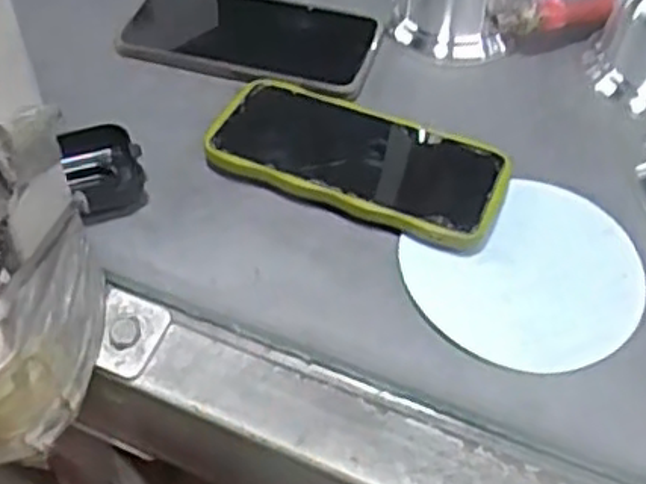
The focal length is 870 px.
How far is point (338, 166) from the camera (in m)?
0.476
